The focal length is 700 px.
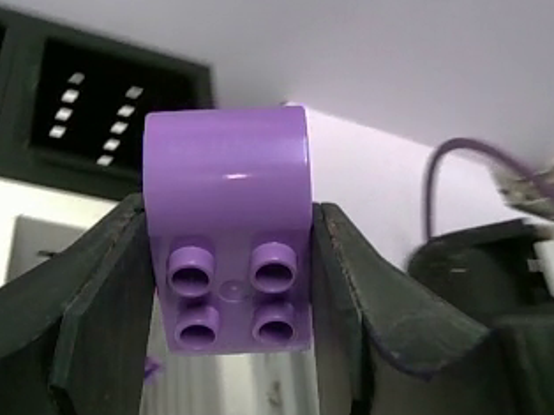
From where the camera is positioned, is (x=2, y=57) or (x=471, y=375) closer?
(x=471, y=375)

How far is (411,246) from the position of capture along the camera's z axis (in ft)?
1.798

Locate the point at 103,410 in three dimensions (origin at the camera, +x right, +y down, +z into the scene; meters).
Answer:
(-0.025, 0.029, 0.103)

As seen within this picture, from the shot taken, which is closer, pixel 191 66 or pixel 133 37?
pixel 191 66

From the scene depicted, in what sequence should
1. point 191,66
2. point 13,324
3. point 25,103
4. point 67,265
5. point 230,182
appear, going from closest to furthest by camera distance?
1. point 13,324
2. point 67,265
3. point 230,182
4. point 25,103
5. point 191,66

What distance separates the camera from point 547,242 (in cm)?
32.6

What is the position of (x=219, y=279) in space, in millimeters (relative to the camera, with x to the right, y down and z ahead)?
(-12, 14, 142)

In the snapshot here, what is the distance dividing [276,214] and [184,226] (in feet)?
0.058

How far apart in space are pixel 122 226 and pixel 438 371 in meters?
0.089

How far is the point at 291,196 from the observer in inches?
5.17

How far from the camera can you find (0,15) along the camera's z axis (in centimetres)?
30.8

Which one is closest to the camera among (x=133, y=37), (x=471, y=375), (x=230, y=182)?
(x=471, y=375)

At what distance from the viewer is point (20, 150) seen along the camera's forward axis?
26.3 centimetres

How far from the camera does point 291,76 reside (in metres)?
0.580

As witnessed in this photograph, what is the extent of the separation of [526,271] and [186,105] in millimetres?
180

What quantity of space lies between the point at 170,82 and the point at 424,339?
289mm

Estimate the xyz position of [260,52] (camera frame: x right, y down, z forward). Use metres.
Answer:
(-0.014, -0.127, 0.557)

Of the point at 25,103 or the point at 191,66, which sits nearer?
the point at 25,103

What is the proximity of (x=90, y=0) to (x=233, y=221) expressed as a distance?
1.399 ft

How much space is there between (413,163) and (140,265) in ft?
1.722

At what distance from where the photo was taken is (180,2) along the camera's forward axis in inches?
20.30

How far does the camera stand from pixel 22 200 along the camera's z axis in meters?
0.248

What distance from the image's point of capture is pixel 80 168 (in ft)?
0.884
